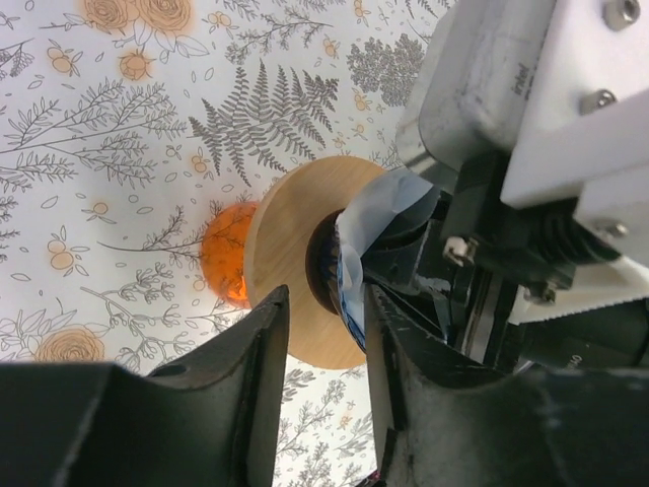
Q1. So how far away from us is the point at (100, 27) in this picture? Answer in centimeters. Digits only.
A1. 27.6

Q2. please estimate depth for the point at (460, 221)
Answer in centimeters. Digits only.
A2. 6.5

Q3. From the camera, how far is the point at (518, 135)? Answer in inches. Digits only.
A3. 2.5

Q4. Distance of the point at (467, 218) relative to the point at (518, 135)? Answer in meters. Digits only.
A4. 0.016

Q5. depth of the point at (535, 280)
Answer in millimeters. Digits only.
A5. 69

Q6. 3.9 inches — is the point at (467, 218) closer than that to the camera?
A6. Yes.

